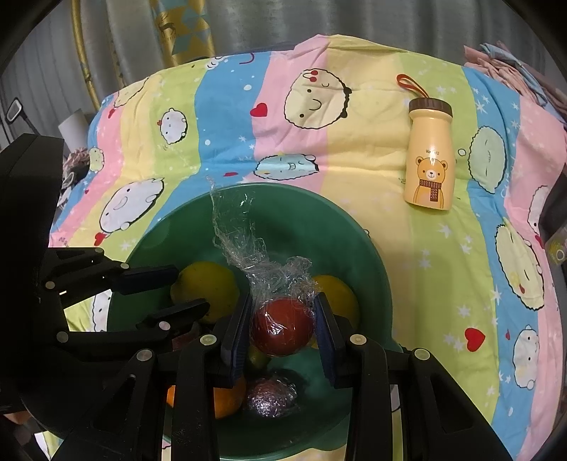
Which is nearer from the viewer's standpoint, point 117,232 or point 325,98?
point 325,98

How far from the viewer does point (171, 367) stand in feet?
0.207

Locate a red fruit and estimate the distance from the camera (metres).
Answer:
(284,326), 0.098 metres

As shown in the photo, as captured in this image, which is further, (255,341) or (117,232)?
(117,232)

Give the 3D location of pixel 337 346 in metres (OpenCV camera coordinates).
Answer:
(0.021, 0.038, 0.072)

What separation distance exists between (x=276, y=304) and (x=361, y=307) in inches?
2.85

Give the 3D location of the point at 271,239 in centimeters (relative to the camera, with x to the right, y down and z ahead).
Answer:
(-1.0, -0.2, 21.0)

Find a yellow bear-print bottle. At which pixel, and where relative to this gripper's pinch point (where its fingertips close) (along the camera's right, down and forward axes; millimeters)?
(431, 160), offset (172, -132, 68)

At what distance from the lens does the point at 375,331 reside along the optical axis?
0.360 ft

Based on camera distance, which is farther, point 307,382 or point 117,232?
point 117,232

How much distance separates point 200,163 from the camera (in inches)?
15.05

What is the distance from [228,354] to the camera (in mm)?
70

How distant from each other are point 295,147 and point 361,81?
0.147 m

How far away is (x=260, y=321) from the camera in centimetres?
10.4

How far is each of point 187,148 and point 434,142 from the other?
0.407 m

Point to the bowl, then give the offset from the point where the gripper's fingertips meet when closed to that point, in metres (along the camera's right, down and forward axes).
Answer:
[354,231], offset (0.047, -0.044, 0.010)

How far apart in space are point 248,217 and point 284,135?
0.551 ft

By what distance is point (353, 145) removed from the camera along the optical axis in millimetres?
282

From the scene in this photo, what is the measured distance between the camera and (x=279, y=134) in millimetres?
297

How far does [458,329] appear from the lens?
0.148 metres
